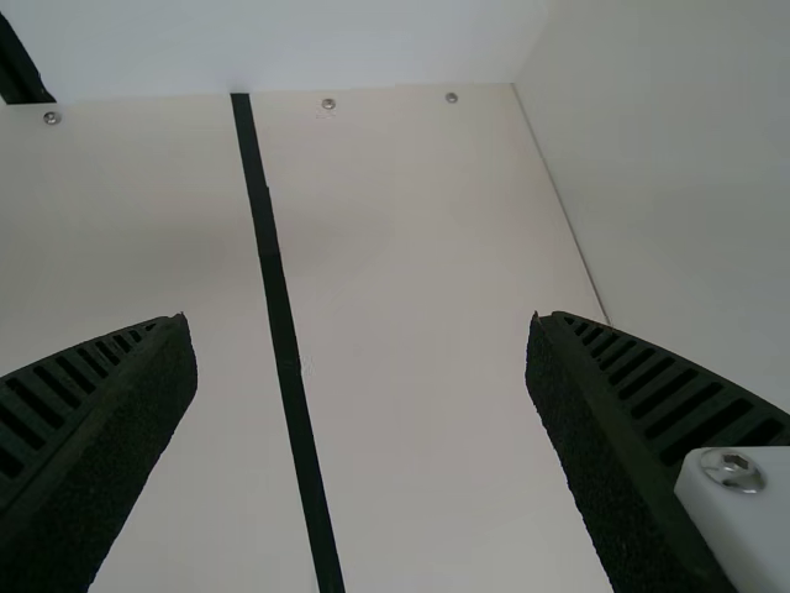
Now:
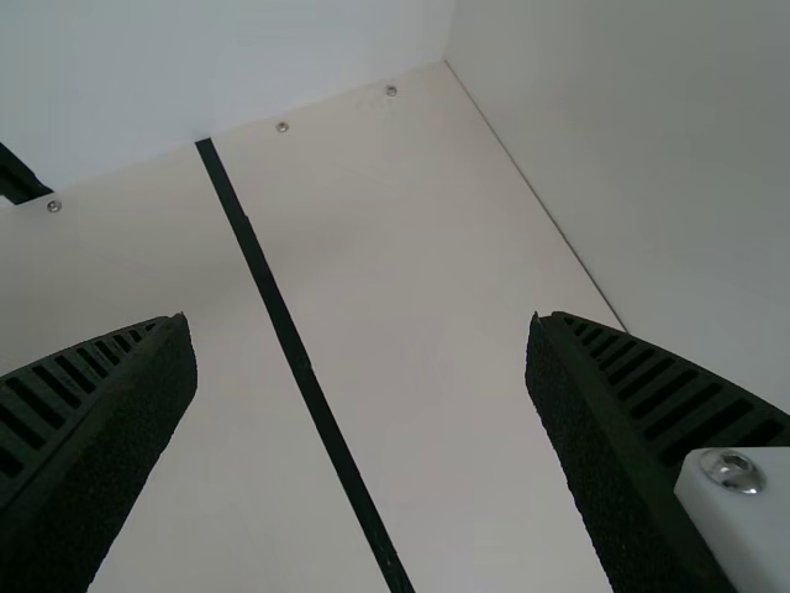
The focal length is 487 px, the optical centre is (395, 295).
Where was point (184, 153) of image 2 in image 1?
[214, 102]
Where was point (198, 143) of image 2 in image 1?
[233, 95]
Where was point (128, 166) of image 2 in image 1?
[150, 98]
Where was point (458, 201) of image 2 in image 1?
[496, 231]
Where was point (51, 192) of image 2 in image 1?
[53, 101]
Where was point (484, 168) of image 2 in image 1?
[530, 203]
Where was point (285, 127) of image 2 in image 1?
[332, 105]
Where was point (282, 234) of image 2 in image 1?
[301, 215]
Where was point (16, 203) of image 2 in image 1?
[9, 102]
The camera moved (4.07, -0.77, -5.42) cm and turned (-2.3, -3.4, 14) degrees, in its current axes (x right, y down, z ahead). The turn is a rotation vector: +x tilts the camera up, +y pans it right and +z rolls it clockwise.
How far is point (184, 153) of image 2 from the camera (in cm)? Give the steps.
Same point in image 1: (214, 102)
Lens distortion: small
Corrected for the turn = (214, 102) rotated by (2.3, 3.4, -14) degrees = (201, 130)
Shift in y = 130 − 153 = -23 px
Pixels from centre = 130 − 295 = -165 px
Depth = (focal length × move down − pixels from centre × move ahead) / shift = (487 × (-0.77) − (-165) × (-5.42)) / (-23) = (-374.99 − 894.3) / (-23) = -1269.29 / (-23) = 55.2 cm
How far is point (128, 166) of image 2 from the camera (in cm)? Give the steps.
Same point in image 1: (150, 98)
Lens distortion: small
Corrected for the turn = (150, 98) rotated by (2.3, 3.4, -14) degrees = (140, 143)
Shift in y = 143 − 166 = -23 px
Pixels from centre = 143 − 295 = -152 px
Depth = (focal length × move down − pixels from centre × move ahead) / shift = (487 × (-0.77) − (-152) × (-5.42)) / (-23) = (-374.99 − 823.84) / (-23) = -1198.83 / (-23) = 52.1 cm
